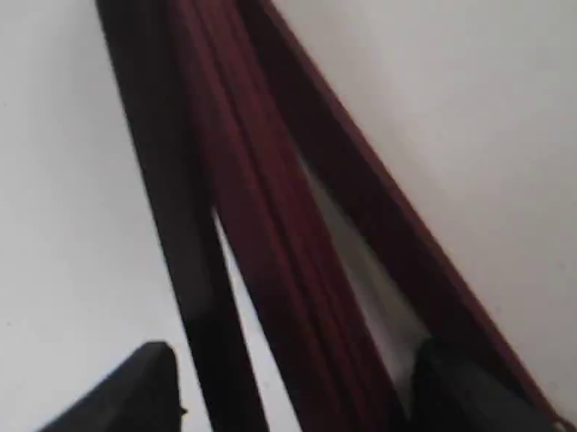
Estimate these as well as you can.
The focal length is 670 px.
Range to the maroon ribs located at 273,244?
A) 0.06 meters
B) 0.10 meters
B
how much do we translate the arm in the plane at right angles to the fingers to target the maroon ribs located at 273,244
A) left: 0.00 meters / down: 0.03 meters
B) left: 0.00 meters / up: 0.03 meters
B
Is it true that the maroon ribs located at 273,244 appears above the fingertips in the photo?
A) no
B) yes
B
